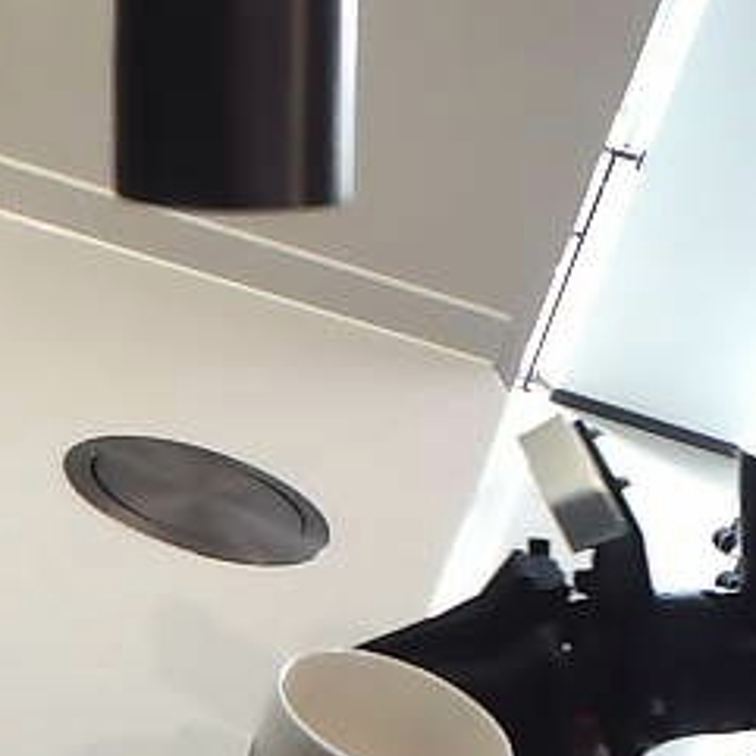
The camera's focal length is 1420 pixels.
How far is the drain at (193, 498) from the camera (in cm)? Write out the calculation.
Physical span: about 16.6 cm
Edge pixels: (66, 456), (325, 542)
Apparent span = sqrt((325 - 66)^2 + (542 - 456)^2) = 273 px
Depth = focal length * physical span / apparent span = 1420 * 16.6 / 273 = 86.3 cm
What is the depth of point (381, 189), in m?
1.392
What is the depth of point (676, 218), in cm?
442.4
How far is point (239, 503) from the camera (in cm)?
87.9
